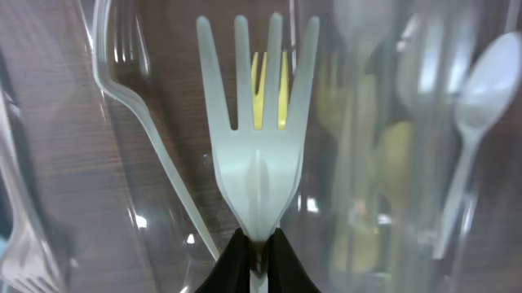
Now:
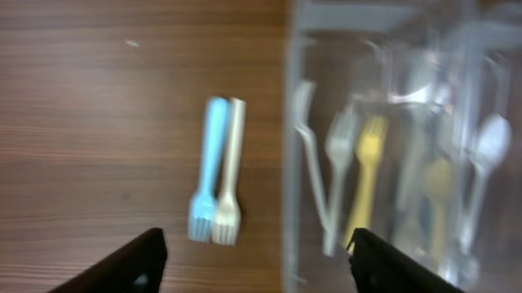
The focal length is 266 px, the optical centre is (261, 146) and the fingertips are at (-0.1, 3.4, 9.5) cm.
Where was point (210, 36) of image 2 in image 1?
out of view
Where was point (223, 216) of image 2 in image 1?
[16, 265]
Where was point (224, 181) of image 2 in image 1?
[10, 202]
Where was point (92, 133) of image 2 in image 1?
out of view
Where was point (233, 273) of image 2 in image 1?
out of view
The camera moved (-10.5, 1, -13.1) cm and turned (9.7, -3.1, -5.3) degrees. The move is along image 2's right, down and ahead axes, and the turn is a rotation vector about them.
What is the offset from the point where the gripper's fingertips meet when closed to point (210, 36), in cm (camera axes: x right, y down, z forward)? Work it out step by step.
In image 1: out of view, so can't triangulate
Estimated depth ≈ 27.7 cm
Right of the camera = (x − centre x) × depth ÷ focal length = (210 − 261) × 27.7 ÷ 266 = -5.3 cm
Down from the camera = (y − centre y) × depth ÷ focal length = (36 − 146) × 27.7 ÷ 266 = -11.5 cm
From the fingertips = (right, down, depth) − fingertips = (-5.3, -11.5, 27.7) − (-0.1, 3.4, 9.5) = (-5.2, -14.9, 18.2) cm
Would the fingertips close on that exact spot? no
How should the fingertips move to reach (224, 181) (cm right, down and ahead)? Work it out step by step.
In image 1: (10, 202)
Lens distortion: small
Without the rotation = (10, 202) rotated by (-9.7, 3.1, 5.3) degrees = (20, 224)
Disparity in x = 20 − 224 = -204 px
Pixels from centre = 20 − 261 = -241 px
Depth = (focal length × move right − pixels from centre × move ahead) ÷ disparity = (266 × (-10.5) − (-241) × (-13.1)) ÷ (-204) = (-2793 − 3157.1) ÷ (-204) = -5950.1 ÷ (-204) = 29.2 cm
Right of the camera = (x − centre x) × depth ÷ focal length = (224 − 261) × 29.2 ÷ 266 = -4.1 cm
Down from the camera = (y − centre y) × depth ÷ focal length = (181 − 146) × 29.2 ÷ 266 = 3.8 cm
From the fingertips = (right, down, depth) − fingertips = (-4.1, 3.8, 29.2) − (-0.1, 3.4, 9.5) = (-4.0, 0.4, 19.7) cm
Would the fingertips close on that exact spot? no
